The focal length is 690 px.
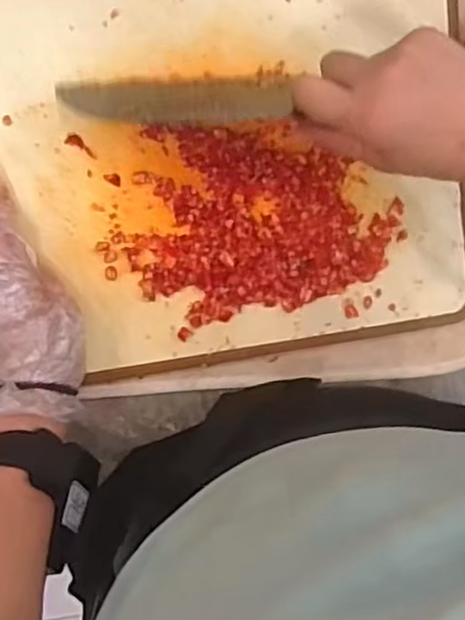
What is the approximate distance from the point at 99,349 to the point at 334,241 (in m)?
0.174

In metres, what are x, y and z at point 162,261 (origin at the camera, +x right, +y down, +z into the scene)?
(-0.046, -0.032, 0.446)

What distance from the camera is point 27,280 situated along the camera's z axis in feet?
1.298

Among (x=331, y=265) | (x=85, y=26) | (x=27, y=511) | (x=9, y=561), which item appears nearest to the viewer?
(x=9, y=561)

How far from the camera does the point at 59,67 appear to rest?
1.366 ft

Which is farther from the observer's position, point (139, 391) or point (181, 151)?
point (139, 391)

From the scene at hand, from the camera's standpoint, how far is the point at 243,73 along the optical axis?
1.424ft

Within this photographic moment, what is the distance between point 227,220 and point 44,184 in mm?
120

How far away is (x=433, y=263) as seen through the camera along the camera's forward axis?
484 millimetres

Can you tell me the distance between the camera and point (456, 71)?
13.88 inches

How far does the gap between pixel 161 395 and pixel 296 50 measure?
253 millimetres

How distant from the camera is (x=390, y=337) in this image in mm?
506

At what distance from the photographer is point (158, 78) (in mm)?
423

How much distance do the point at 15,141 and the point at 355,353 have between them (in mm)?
276

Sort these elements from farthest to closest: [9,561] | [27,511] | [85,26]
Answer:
[85,26] > [27,511] > [9,561]

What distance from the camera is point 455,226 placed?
1.582 feet

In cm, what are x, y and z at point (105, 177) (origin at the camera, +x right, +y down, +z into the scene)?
(-8.2, -8.6, 43.5)

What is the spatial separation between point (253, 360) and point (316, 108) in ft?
0.644

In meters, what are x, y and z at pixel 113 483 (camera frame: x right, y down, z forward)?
(-0.076, 0.111, 0.447)

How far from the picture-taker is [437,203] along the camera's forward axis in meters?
0.477

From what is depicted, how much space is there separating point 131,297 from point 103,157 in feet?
0.305

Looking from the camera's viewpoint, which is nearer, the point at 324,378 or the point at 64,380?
the point at 64,380

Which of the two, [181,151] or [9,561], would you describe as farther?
[181,151]
